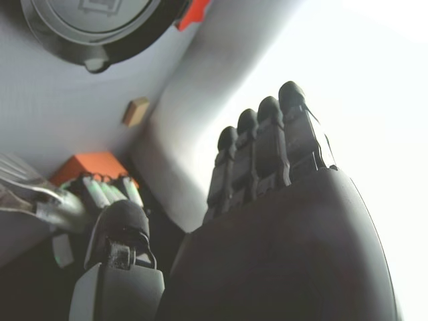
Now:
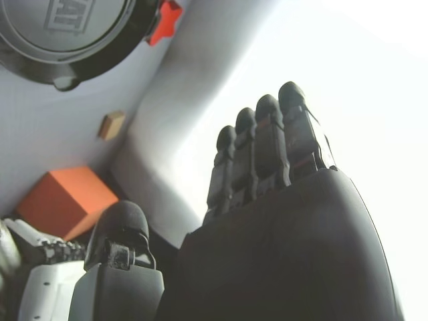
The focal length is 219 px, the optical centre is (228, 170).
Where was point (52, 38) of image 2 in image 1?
[87, 18]
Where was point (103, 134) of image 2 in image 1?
[127, 121]
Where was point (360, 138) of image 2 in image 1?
[391, 135]
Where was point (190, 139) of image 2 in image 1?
[211, 129]
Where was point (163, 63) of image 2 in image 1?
[189, 50]
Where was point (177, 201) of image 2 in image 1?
[194, 191]
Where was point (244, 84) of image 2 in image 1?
[271, 74]
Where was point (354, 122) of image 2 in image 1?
[386, 117]
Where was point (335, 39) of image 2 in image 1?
[371, 28]
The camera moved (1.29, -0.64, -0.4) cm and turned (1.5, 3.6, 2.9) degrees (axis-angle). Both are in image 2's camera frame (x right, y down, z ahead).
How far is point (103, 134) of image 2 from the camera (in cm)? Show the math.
Same point in image 1: (127, 121)
Lens distortion: small
With the camera's turn undone = (127, 121) rotated by (-1.5, -3.6, -2.9) degrees = (108, 131)
Disparity in x = 108 - 103 = 5 px, too small to triangulate
Estimated depth ≈ 43.9 cm
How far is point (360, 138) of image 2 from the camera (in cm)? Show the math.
Same point in image 1: (391, 135)
Lens distortion: small
With the camera's turn undone = (391, 135) rotated by (-1.5, -3.6, -2.9) degrees = (368, 135)
Disparity in x = 368 - 360 = 8 px, too small to triangulate
Estimated depth ≈ 38.4 cm
